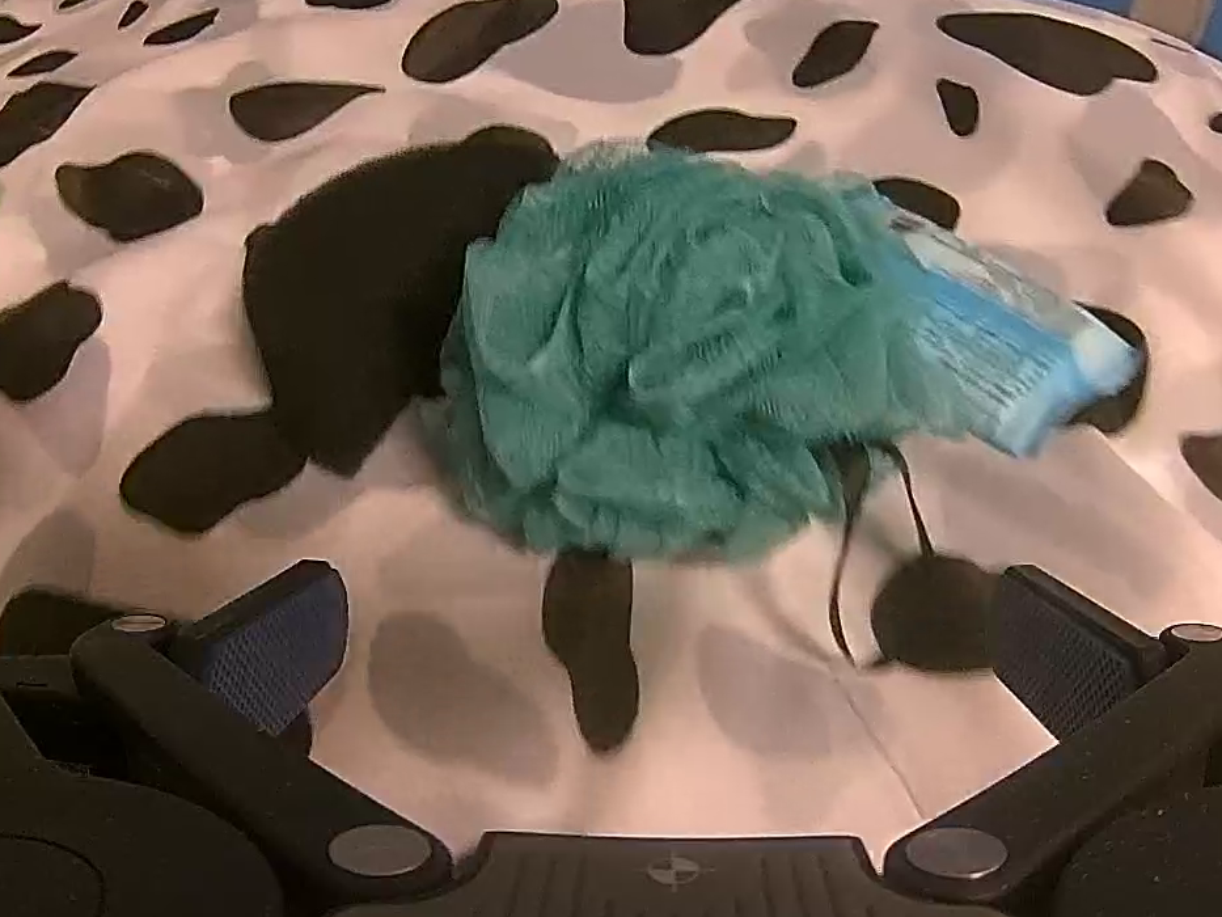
1. If a pointer landed on the teal bath pouf when it was meant for the light blue packet at pixel column 1014, row 343, which direction would correct it, left or right?
right
2. Would the teal bath pouf have to move leftward in the image to sit directly above or below the light blue packet at pixel column 1014, row 343?
no
